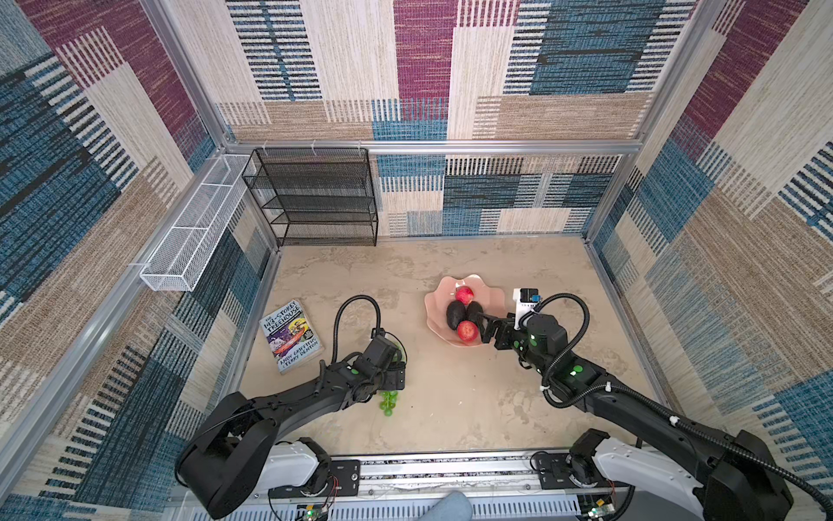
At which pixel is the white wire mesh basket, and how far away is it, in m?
(178, 262), 0.718 m
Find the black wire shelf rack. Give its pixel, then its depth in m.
(310, 197), 1.129 m
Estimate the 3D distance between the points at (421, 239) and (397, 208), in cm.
16.5
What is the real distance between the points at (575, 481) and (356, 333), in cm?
65.9
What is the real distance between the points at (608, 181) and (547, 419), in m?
0.78
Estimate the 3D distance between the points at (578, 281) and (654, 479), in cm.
67.2
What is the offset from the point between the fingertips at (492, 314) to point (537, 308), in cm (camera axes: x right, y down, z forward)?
6.8, -3.2, -12.6
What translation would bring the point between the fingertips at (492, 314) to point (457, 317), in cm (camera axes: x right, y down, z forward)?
-7.4, 2.4, 13.5
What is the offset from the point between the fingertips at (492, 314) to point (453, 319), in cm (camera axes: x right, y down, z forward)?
-8.3, 3.3, 14.1
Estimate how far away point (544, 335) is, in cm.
59.9
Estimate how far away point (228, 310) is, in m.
0.98
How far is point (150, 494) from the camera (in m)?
0.69
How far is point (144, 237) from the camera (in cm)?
68.5
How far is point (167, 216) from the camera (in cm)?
74.3
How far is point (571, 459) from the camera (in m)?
0.68
